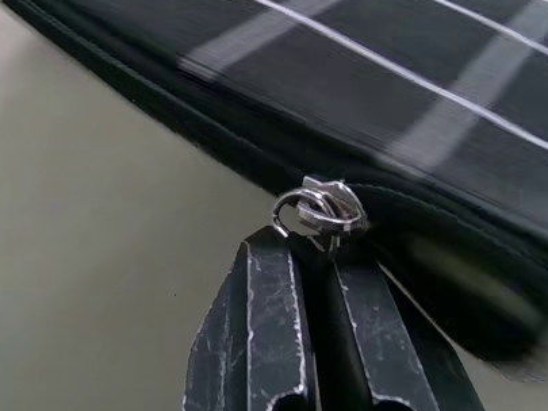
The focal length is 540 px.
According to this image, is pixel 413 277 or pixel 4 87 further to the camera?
pixel 4 87

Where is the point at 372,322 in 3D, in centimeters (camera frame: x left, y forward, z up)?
(-1.2, 6.6, -1.4)

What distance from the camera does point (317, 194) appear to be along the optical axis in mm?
84

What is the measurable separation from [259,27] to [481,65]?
0.171ft

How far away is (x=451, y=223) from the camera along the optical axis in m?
0.077

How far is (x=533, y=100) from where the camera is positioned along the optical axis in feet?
0.383

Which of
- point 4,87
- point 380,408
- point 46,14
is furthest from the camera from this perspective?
point 4,87

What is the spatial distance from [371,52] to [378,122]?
0.029 m

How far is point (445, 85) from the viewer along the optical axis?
113 mm

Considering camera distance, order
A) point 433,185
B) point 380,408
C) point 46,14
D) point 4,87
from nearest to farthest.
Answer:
point 380,408, point 433,185, point 46,14, point 4,87

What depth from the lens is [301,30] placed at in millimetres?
119

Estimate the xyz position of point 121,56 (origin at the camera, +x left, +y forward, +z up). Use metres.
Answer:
(0.031, 0.106, 0.030)

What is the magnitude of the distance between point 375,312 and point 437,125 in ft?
0.151

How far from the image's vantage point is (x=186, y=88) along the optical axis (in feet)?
0.320

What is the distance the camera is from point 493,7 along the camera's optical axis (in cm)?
14.8

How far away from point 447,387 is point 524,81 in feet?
0.284

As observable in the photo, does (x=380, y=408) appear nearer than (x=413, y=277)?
Yes

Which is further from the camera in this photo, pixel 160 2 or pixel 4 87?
pixel 4 87

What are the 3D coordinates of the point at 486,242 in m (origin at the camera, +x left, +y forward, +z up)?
(-0.029, 0.075, -0.005)

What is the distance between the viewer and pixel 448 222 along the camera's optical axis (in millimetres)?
77

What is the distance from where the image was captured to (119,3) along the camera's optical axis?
116 millimetres

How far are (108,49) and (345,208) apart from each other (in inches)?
2.41
